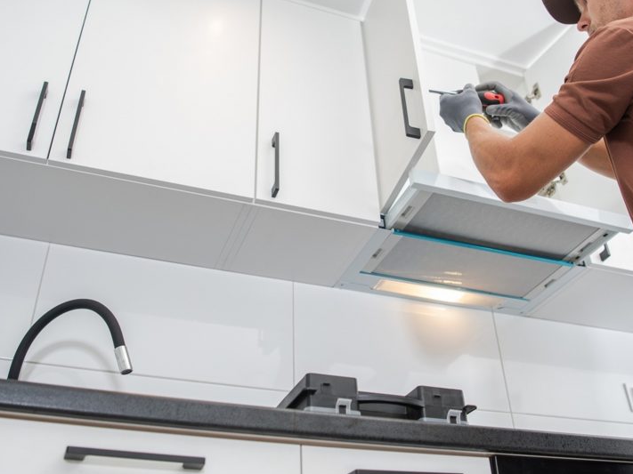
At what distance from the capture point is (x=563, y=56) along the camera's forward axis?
2.24 m

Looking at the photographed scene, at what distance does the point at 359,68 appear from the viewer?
198cm

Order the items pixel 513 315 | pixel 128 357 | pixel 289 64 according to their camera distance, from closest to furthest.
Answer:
pixel 128 357, pixel 289 64, pixel 513 315

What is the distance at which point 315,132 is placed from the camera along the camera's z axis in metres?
1.77

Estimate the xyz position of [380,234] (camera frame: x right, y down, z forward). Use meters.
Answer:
(0.17, -0.01, 1.71)

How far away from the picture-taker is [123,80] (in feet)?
5.28

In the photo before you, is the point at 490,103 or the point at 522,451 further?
the point at 490,103

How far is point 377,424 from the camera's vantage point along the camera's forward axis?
116 cm

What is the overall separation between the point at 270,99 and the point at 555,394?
4.39 ft

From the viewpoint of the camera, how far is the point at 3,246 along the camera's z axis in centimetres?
166

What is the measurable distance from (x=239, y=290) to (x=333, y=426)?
2.58ft

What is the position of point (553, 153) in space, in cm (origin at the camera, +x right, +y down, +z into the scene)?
(41, -15, 109)

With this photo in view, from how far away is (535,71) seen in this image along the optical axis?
2349 mm

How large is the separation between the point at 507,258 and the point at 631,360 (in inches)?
33.8

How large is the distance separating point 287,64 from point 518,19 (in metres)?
0.90

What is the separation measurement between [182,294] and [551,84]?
1.50 m

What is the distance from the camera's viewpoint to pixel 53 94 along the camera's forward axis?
1.51 m

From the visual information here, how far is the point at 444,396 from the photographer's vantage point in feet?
4.82

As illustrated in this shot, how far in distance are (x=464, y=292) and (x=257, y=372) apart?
704mm

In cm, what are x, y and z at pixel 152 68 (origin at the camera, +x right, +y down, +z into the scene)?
(-44, -45, 166)

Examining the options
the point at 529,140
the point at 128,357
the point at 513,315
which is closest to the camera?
the point at 529,140

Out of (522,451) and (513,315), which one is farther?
(513,315)

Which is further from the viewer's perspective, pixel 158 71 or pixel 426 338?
pixel 426 338
